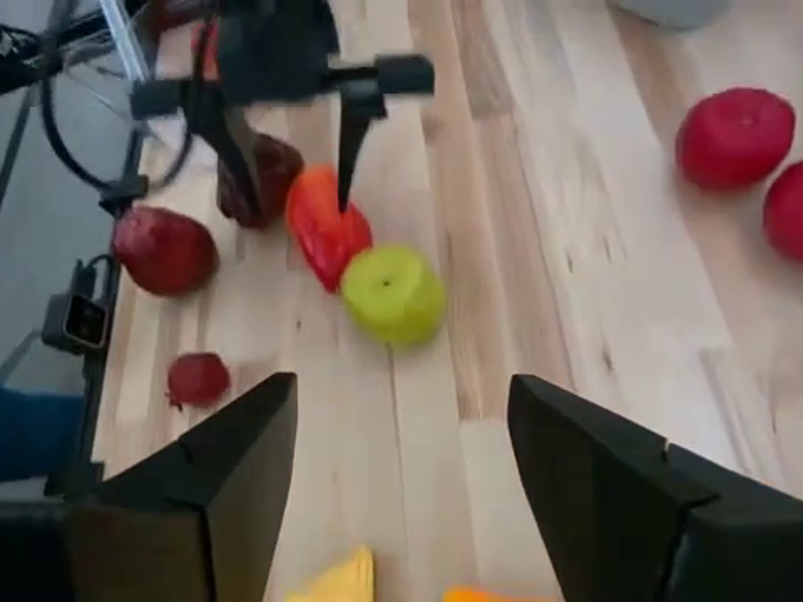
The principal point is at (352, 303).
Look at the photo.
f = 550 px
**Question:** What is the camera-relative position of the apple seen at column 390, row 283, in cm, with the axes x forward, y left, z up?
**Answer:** [36.4, -2.5, 1.4]

